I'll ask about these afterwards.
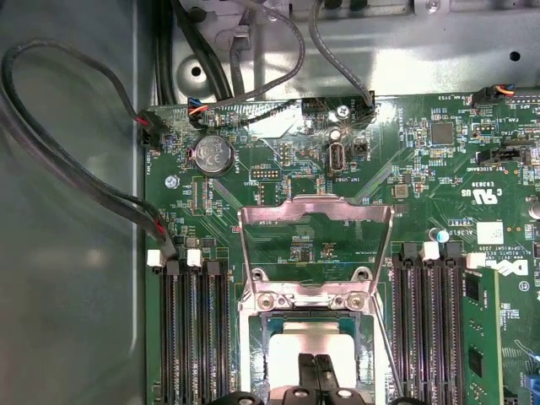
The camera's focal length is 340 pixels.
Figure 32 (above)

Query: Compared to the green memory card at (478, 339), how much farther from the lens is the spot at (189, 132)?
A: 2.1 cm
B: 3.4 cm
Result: B
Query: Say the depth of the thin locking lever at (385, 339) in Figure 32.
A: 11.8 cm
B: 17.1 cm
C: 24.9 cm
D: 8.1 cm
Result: B
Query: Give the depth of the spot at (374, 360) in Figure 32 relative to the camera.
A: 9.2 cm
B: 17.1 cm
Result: B
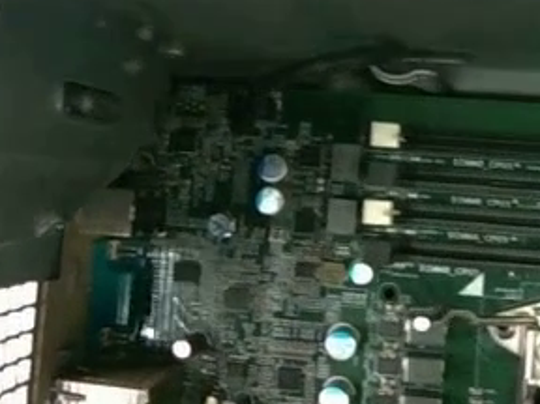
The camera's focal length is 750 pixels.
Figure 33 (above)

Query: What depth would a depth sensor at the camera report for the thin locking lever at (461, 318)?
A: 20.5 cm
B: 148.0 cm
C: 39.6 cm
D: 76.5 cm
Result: A
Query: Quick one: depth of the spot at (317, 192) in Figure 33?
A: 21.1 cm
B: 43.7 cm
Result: A
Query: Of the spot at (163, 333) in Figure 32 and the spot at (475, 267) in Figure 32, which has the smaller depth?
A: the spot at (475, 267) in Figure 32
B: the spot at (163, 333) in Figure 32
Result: A
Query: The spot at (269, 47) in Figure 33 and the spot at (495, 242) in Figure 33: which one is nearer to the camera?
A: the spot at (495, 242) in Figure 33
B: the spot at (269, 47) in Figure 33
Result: B
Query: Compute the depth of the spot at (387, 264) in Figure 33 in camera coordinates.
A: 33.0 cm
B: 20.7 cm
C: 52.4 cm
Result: B
